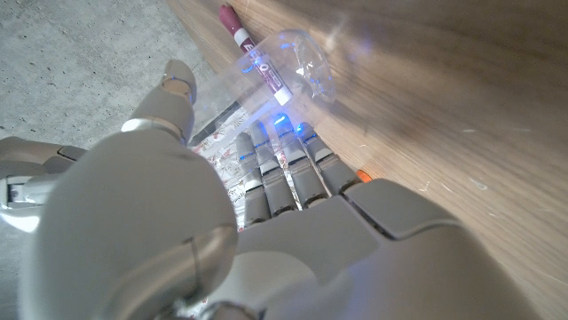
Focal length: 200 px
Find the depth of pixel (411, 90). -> 10.5 centimeters
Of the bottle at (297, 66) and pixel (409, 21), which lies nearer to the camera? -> pixel (409, 21)
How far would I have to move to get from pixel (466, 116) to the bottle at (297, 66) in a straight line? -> 9.2 centimeters
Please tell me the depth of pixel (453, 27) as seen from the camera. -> 7.3 centimeters
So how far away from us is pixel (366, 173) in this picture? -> 22.9 centimeters
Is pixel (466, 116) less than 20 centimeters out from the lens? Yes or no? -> yes
